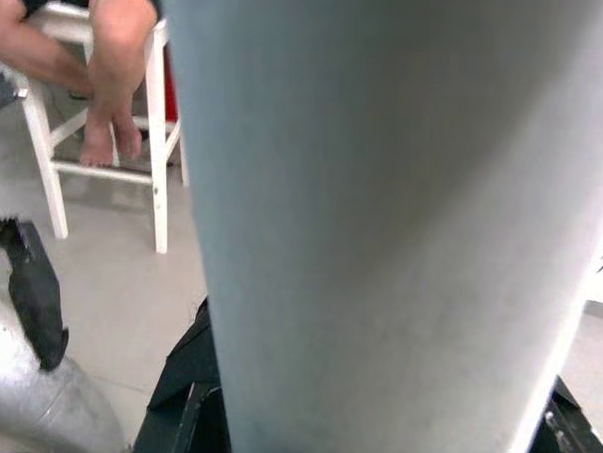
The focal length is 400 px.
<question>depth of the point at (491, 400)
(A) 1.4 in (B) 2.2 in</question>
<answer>(B)</answer>
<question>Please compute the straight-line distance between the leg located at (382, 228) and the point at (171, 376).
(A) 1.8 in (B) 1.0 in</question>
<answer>(A)</answer>
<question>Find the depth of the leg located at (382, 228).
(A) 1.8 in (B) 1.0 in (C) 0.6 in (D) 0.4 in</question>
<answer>(A)</answer>
